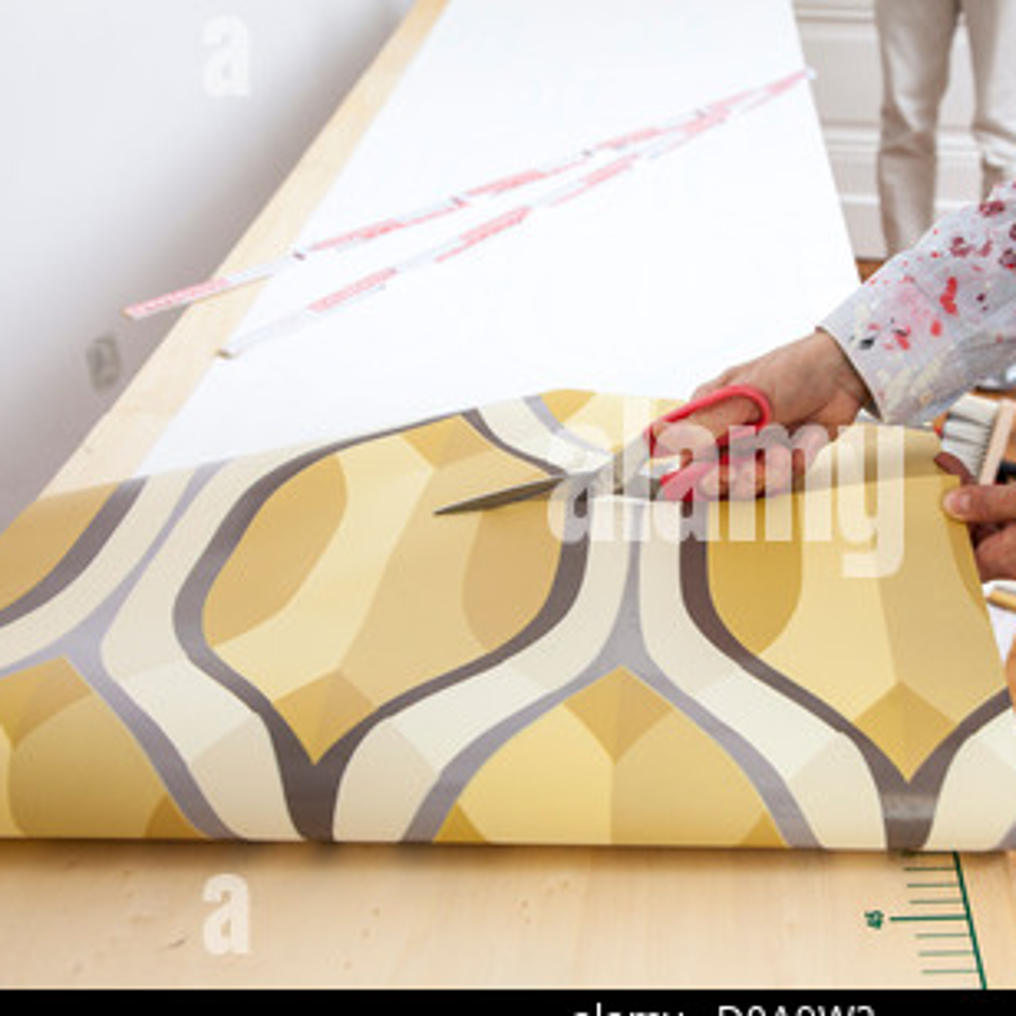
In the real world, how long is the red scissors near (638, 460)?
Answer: Somewhere around 23.0 centimetres.
